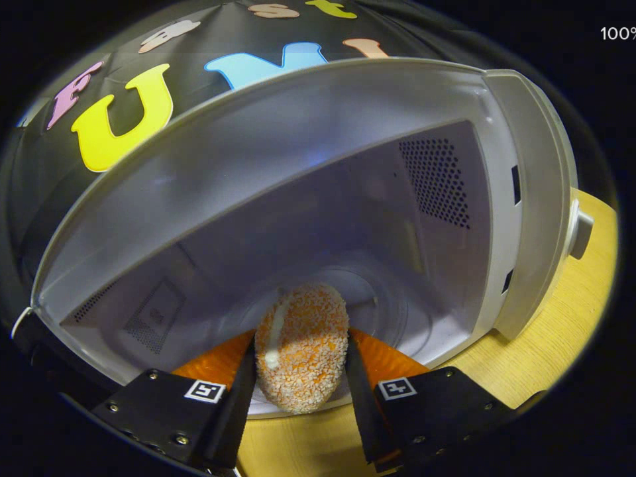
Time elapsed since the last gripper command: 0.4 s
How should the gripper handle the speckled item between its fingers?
It should hold the item with gentle, even pressure so that its surface is not crushed or damaged.
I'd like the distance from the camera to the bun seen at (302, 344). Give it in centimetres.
about 10.8 cm
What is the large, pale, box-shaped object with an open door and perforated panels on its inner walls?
It is a microwave oven.
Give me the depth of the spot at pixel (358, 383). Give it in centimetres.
about 8.1 cm
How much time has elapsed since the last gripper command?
The time elapsed since the last gripper command is 0.4 s.
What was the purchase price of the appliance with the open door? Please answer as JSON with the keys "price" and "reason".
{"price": null, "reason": "The purchase price cannot be determined from the photo."}
